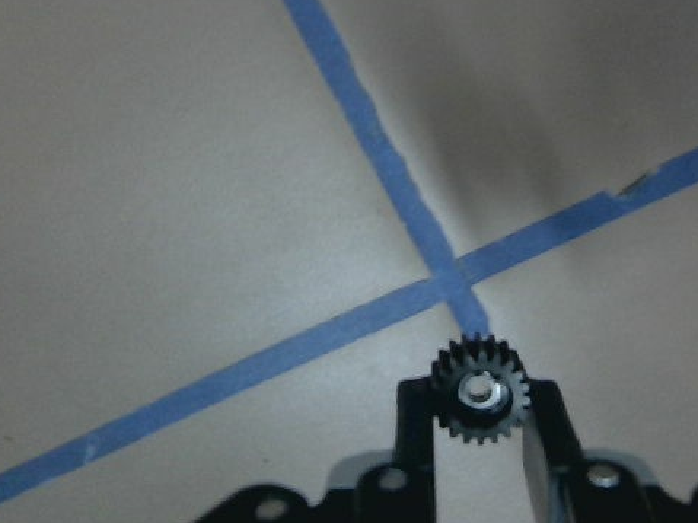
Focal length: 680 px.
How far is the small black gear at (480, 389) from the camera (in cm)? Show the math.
Actual span: about 2.1 cm
Endpoints: (472, 338), (489, 439)
Span in pixels = sqrt((489 - 472)^2 + (439 - 338)^2) = 102 px
Distance from the camera = focal length * actual span / span in pixels = 680 * 2.1 / 102 = 14.0 cm
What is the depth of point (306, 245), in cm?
20.9
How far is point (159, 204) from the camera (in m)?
0.21
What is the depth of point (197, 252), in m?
0.21
